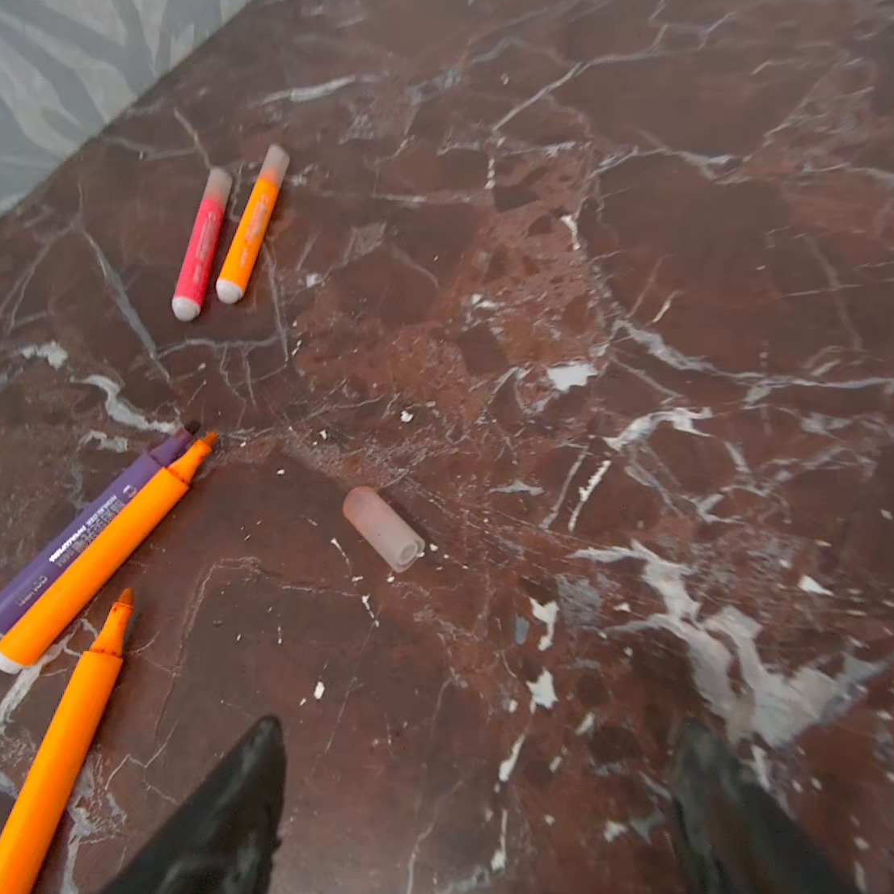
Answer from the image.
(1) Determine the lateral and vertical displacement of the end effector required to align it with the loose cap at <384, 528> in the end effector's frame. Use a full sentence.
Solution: The alignment correction needed for the loose cap at <384, 528> in the gripper's frame is 3.2 cm left and 4.3 cm down.
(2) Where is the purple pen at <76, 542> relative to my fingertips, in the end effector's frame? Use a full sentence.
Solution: Using the gripper's own axes, the move from the fingertips to the purple pen at <76, 542> is 18.0 cm left, 6.9 cm down and 14.4 cm forward.
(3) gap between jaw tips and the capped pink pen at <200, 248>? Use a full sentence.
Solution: The capped pink pen at <200, 248> lies roughly 35.5 cm from the fingertips.
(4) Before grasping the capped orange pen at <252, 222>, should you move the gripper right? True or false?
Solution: false
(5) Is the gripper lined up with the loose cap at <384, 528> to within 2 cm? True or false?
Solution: false
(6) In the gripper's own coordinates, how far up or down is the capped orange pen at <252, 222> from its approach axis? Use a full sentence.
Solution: From the hand camera's perspective, the capped orange pen at <252, 222> is offset from the gripper centerline by 4.1 cm up.
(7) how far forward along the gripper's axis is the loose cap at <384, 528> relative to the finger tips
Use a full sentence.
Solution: The approach depth from the fingertips to the loose cap at <384, 528> is about 11.7 cm.
